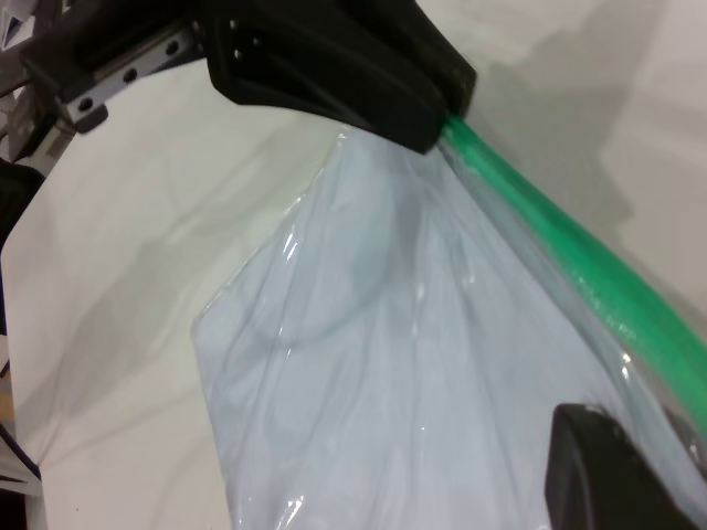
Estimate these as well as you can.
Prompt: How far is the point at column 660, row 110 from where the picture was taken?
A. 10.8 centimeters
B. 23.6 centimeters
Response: B

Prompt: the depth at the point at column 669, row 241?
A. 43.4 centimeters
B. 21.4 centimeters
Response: B

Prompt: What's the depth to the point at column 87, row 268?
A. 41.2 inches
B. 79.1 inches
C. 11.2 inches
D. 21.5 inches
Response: D

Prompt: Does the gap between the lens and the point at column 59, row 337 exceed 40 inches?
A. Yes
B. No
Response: B

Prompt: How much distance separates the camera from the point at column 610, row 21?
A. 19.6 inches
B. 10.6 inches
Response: B

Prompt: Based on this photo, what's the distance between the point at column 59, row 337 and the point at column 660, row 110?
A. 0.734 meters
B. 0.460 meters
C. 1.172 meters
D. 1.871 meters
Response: B

